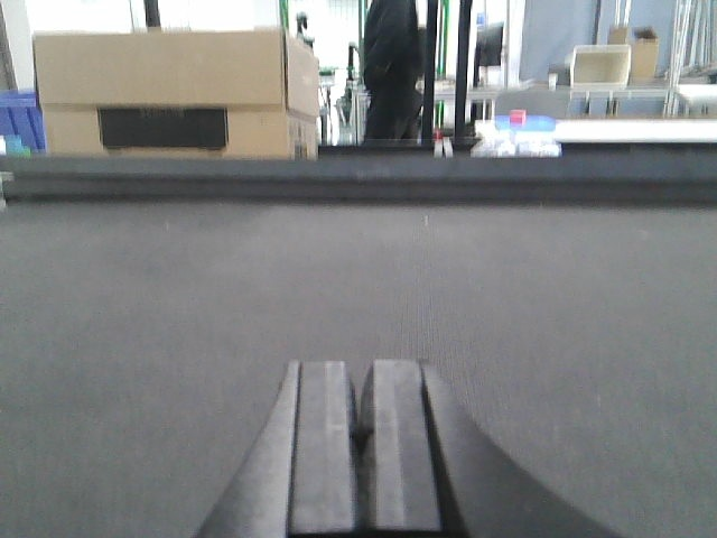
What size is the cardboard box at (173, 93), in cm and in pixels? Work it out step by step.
Actual size ≈ 51.1 cm
Endpoints: (38, 93), (317, 93)
Size in pixels = 317 - 38 = 279 px
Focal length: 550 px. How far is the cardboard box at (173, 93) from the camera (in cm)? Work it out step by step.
Depth = focal length × actual size / size in pixels = 550 × 51.1 / 279 = 100.7 cm
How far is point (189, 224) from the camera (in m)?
0.860
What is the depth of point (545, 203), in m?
0.930
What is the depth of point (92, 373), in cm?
45.7
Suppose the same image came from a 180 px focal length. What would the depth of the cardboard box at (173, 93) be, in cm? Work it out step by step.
Depth = focal length × actual size / size in pixels = 180 × 51.1 / 279 = 33.0 cm
